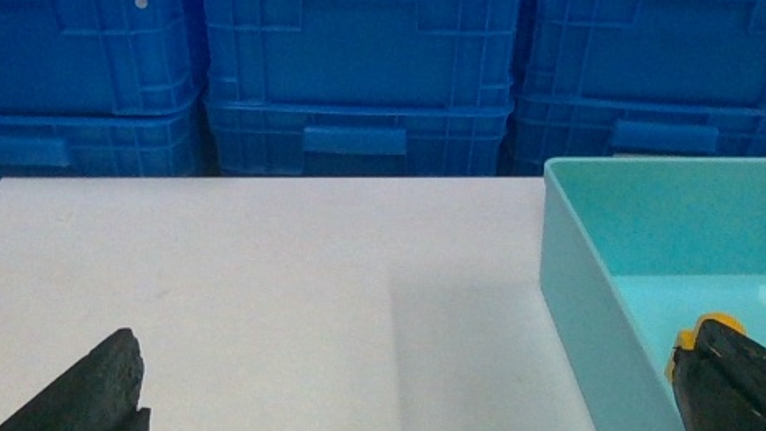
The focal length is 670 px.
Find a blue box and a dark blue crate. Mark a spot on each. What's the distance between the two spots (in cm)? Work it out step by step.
Blue box: pixel (661, 23), depth ≈ 63.9 cm
Dark blue crate: pixel (263, 139), depth ≈ 68.1 cm
Gap in the image plane ≈ 40.3 cm
Depth gap = 68.1 − 63.9 = 4.2 cm
Distance = √(gap in the image plane² + depth gap²) = √(40.3² + 4.2²) = 40.5 cm
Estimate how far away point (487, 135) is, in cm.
67.0
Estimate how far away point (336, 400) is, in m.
0.404
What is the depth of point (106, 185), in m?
0.622
